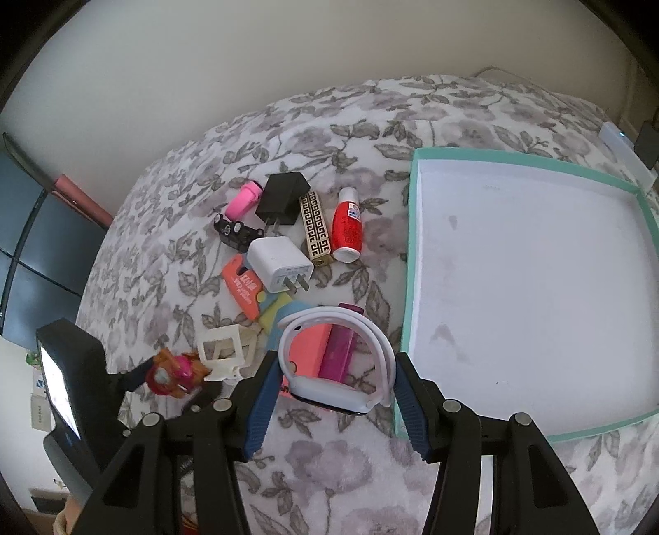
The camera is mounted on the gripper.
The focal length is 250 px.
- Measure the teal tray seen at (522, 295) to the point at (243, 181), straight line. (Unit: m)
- About 0.339 metres.
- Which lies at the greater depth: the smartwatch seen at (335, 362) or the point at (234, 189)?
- The point at (234, 189).
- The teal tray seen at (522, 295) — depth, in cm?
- About 15.2 centimetres.
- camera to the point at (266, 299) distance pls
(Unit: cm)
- About 20.7 centimetres.
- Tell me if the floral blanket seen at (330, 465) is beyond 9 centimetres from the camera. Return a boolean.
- True
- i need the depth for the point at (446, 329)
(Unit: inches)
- About 6.5 inches.
